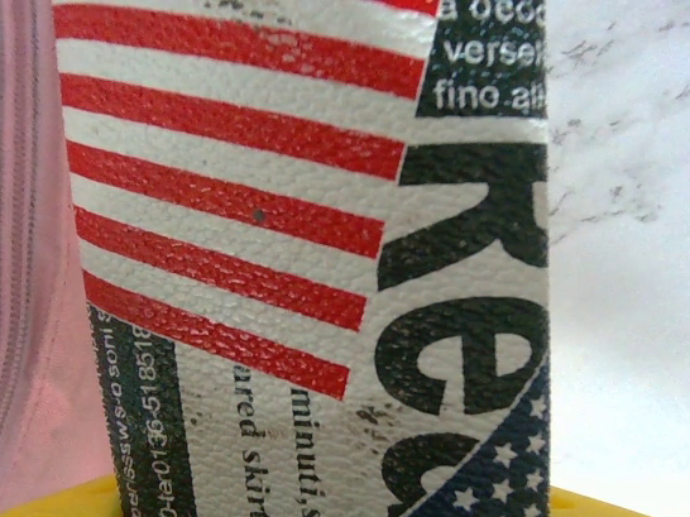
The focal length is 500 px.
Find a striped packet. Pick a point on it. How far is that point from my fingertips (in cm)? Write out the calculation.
Where the fingertips would meet: at (336, 499), depth ≈ 9.3 cm
Striped packet: at (296, 240), depth ≈ 6.2 cm
Forward = object depth - fingertip depth = 6.2 - 9.3 = -3.1 cm
Right of the fingertips ≈ -0.5 cm
Down from the fingertips ≈ -4.4 cm
Total distance = sqrt(forward^2 + right^2 + down^2) = sqrt((-3.1)^2 + (-0.5)^2 + (-4.4)^2) = 5.4 cm
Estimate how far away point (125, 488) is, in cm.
7.2
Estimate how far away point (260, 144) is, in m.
0.06
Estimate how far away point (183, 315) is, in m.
0.07
